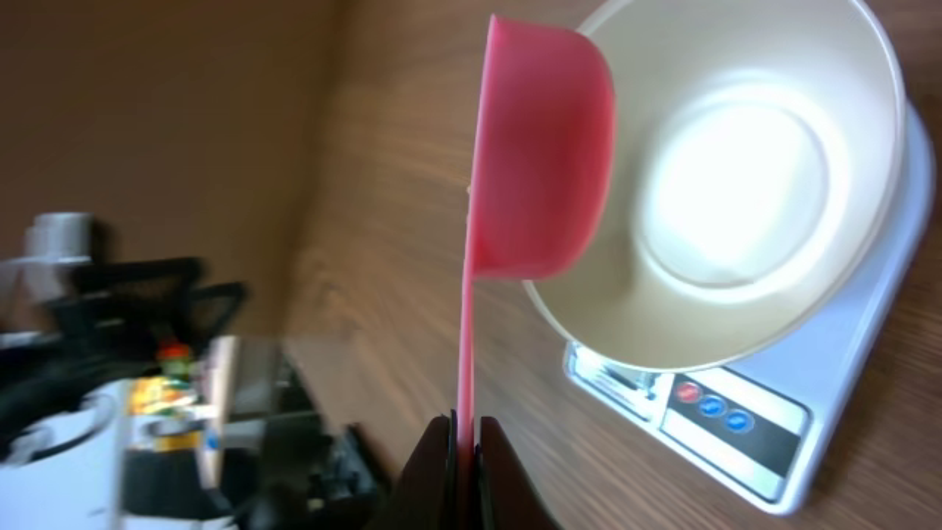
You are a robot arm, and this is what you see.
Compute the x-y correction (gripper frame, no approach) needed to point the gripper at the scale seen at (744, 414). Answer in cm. 14.0 right, 9.7 down
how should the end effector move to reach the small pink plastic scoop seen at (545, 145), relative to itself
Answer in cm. 1.8 right, 5.1 up, 3.7 forward
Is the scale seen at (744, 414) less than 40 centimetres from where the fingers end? Yep.
